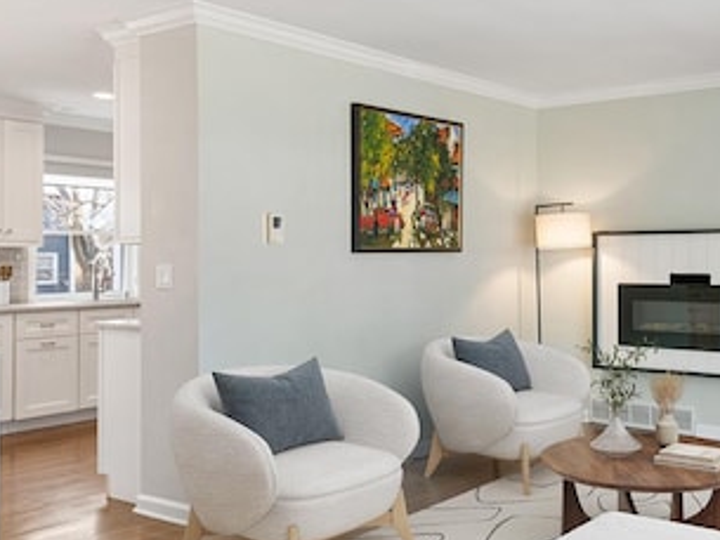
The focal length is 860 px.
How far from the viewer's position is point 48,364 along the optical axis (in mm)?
6887

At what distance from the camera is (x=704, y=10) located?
394cm

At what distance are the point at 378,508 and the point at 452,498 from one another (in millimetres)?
978

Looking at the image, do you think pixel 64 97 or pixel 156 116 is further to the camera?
pixel 64 97

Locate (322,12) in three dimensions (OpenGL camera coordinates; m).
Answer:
(-0.17, 1.24, -4.23)

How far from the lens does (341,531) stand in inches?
134

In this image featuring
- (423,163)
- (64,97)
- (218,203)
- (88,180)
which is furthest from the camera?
(88,180)

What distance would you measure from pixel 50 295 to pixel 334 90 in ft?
13.1

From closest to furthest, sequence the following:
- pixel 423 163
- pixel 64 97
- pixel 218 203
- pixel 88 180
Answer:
pixel 218 203 < pixel 423 163 < pixel 64 97 < pixel 88 180

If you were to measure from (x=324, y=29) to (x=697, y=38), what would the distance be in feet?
6.59

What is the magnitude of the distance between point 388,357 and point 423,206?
96cm

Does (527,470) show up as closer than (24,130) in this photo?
Yes

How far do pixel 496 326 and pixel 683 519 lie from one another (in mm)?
2544

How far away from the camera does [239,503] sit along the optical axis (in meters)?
3.33

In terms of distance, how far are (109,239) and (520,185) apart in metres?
3.76

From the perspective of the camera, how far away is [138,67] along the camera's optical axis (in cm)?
458

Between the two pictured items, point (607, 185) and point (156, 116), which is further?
point (607, 185)

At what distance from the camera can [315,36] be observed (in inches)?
183

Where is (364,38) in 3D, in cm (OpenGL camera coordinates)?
(4, 124, -469)

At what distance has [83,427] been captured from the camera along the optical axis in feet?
22.9

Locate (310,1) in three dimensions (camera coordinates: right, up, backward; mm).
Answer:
(-213, 1239, -4054)

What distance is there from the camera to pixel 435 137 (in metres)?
5.42

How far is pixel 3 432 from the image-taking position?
6.79 meters
